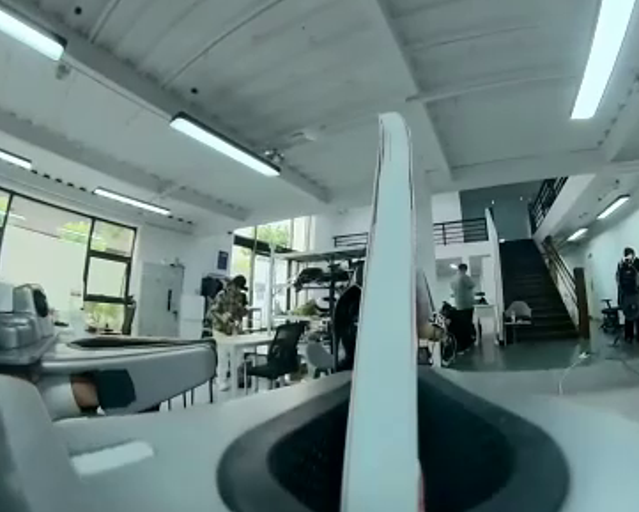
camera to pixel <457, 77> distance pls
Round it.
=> 166 cm
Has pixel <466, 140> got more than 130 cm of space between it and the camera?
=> yes
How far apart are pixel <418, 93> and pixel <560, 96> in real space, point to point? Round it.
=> 135 cm
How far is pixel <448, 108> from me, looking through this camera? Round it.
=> 202 cm
